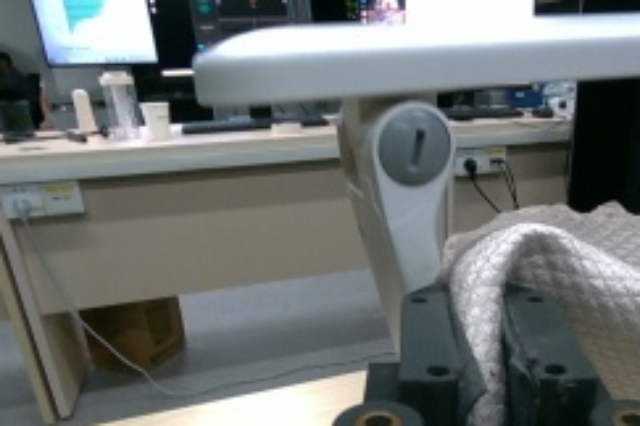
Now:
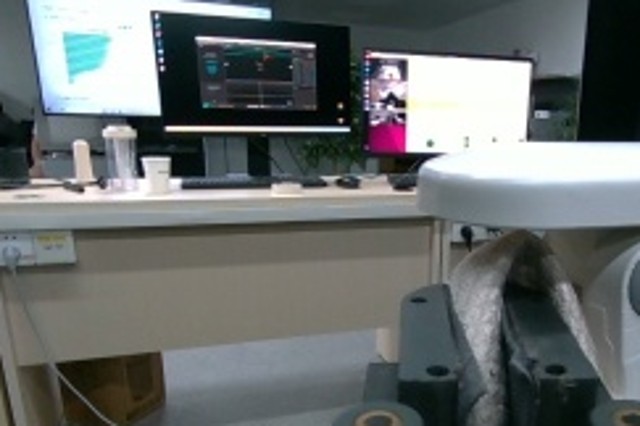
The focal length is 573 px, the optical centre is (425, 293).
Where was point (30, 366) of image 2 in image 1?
[53, 315]
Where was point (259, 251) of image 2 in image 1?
[262, 193]
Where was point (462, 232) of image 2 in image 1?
[465, 165]
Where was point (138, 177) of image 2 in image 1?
[139, 124]
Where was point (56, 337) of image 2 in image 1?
[74, 286]
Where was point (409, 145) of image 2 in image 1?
hidden
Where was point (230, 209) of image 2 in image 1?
[230, 152]
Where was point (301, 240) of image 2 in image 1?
[304, 180]
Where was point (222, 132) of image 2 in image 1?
hidden
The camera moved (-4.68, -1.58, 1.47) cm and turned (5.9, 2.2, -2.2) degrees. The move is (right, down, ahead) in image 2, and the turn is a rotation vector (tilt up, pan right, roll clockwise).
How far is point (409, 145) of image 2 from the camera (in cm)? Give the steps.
Match in image 1: hidden, so can't triangulate
Estimated depth ≈ 204.8 cm
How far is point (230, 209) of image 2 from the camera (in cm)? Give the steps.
Match in image 1: (230, 152)
Lens distortion: small
With the camera's turn undone = (230, 152) rotated by (-5.9, -2.2, 2.2) degrees = (214, 204)
Disparity in x = 214 - 230 = -16 px
Pixels from centre = 214 - 425 = -211 px
Depth = (focal length * move right - pixels from centre * move ahead) / disparity = (573 * (-4.68) - (-211) * 1.47) / (-16) = (-2681.64 - (-310.17)) / (-16) = -2371.47 / (-16) = 148.2 cm
